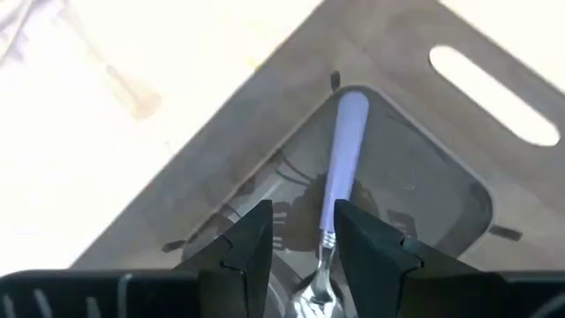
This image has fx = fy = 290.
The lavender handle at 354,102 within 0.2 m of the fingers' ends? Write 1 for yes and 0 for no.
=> 1
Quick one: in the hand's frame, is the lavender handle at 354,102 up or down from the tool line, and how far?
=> up 0.027 m
